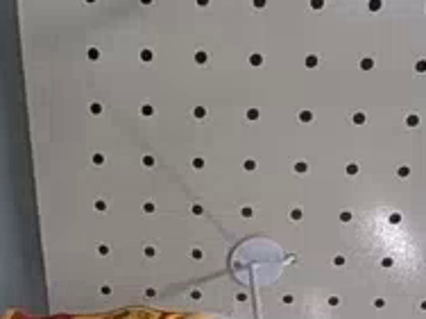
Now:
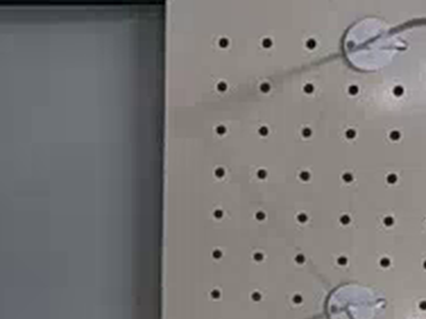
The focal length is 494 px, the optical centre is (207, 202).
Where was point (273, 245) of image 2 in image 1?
[165, 195]
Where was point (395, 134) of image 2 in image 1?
[311, 60]
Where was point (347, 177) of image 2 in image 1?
[252, 114]
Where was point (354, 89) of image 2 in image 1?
[261, 0]
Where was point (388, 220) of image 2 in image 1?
[300, 166]
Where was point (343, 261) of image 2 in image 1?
[247, 212]
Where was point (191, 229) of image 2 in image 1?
[68, 178]
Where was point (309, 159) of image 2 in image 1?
[205, 92]
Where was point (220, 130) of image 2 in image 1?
[92, 54]
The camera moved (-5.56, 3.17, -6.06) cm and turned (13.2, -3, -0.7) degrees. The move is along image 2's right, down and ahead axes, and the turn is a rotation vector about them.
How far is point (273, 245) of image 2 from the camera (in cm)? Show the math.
Same point in image 1: (165, 195)
Lens distortion: small
With the camera's turn undone = (165, 195) rotated by (-13.2, 3, 0.7) degrees = (190, 310)
Shift in x = 190 - 273 = -83 px
Pixels from centre = 190 - 207 = -17 px
Depth = (focal length * move right - pixels from centre * move ahead) / shift = (494 * (-5.56) - (-17) * (-6.06)) / (-83) = (-2746.64 - 103.02) / (-83) = -2849.66 / (-83) = 34.3 cm
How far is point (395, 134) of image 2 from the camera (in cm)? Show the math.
Same point in image 1: (311, 60)
Lens distortion: small
With the camera's turn undone = (311, 60) rotated by (-13.2, 3, 0.7) degrees = (335, 178)
Shift in x = 335 - 395 = -60 px
Pixels from centre = 335 - 207 = 128 px
Depth = (focal length * move right - pixels from centre * move ahead) / shift = (494 * (-5.56) - 128 * (-6.06)) / (-60) = (-2746.64 - (-775.68)) / (-60) = -1970.96 / (-60) = 32.8 cm
